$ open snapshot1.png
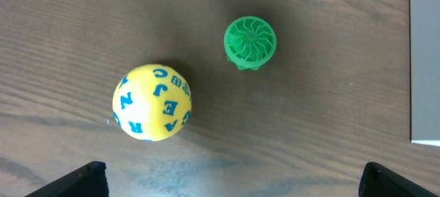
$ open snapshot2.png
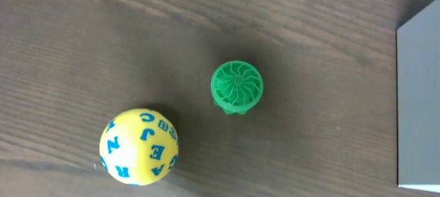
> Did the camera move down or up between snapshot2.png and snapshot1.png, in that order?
Down
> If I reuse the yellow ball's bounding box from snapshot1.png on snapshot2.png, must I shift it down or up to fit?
Down
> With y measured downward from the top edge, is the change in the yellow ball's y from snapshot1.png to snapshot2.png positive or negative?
Positive
